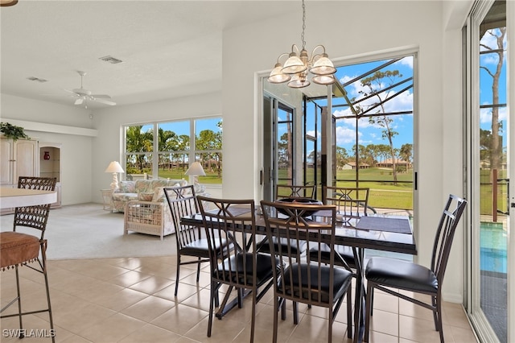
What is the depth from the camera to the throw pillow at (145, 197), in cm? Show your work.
Opposite edges: (137, 196), (153, 197)
Real span across the view ≈ 27.0 cm
Apparent span = √((153 - 137)² + (197 - 196)²) = 16 px
Focal length ≈ 280 px
Depth = focal length · real span / apparent span = 280 · 27.0 / 16 = 472.5 cm
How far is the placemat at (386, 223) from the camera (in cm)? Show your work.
Opposite edges: (357, 222), (411, 227)
Real span across the view ≈ 38.4 cm
Apparent span = √((411 - 357)² + (227 - 222)²) = 54 px
Depth = focal length · real span / apparent span = 280 · 38.4 / 54 = 199.1 cm
